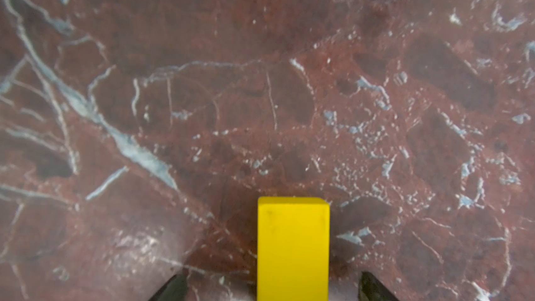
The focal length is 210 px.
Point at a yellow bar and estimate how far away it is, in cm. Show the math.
Location: (291, 219)
Endpoints: (257, 274), (328, 274)
Size in pixels = 328 - 257 = 71 px
Physical size ≈ 2.9 cm
Distance = focal length · physical size / size in pixels = 210 · 2.9 / 71 = 8.6 cm
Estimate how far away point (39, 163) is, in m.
0.092
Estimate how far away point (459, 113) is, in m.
0.107
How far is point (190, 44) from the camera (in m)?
0.095
